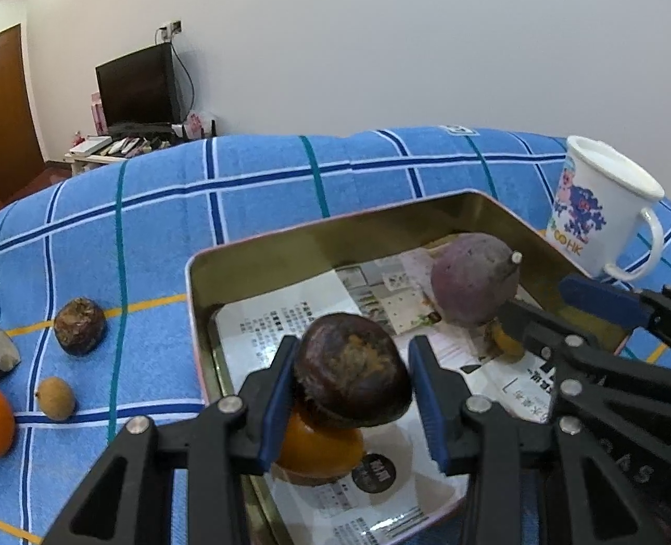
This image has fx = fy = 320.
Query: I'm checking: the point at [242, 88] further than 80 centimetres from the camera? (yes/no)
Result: Yes
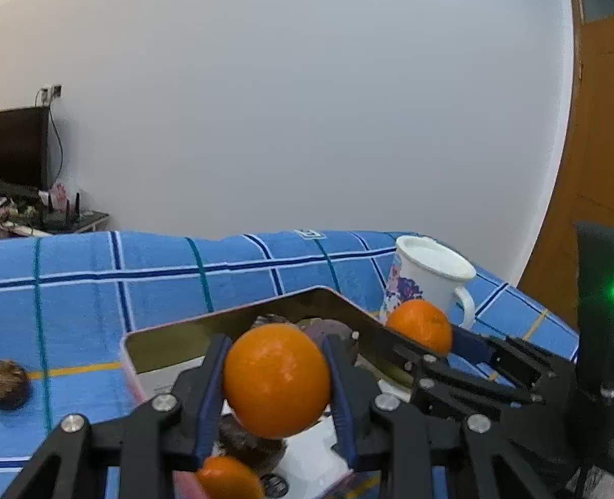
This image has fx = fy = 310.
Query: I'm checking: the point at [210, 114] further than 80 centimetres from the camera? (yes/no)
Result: Yes
